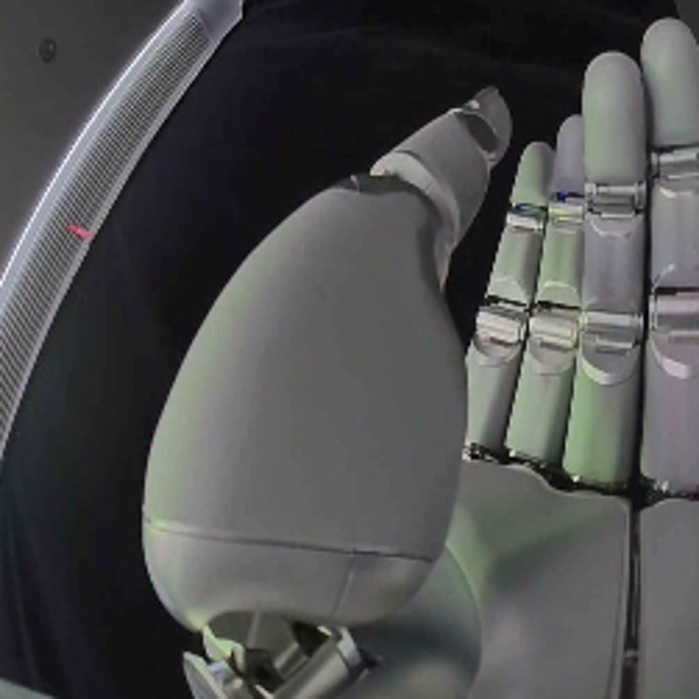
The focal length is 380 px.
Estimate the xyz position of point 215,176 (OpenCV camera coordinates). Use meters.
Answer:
(-0.391, -0.370, 1.006)

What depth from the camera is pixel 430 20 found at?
0.814m

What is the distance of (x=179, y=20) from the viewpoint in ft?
4.312

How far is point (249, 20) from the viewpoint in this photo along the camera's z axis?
51.53 inches

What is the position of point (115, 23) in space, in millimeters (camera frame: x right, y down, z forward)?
(-1037, -977, 1186)

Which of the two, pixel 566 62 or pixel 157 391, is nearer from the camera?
pixel 566 62

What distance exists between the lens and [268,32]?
1.189 metres

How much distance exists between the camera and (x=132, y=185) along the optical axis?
49.51 inches

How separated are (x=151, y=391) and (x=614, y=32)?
126.2 centimetres

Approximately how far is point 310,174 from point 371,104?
19.8 centimetres

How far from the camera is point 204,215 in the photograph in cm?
97.3

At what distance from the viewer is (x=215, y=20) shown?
1420 millimetres

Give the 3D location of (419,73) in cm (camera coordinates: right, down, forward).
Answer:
(15.0, -51.2, 76.9)

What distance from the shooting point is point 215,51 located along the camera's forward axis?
135.5cm

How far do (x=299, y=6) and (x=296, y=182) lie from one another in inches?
30.12

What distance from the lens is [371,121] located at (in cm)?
79.0

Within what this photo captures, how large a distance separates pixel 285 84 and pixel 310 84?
0.107m

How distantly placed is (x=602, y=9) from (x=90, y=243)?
1.747 metres

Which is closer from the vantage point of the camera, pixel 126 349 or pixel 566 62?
pixel 566 62

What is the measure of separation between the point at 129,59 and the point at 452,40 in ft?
4.485
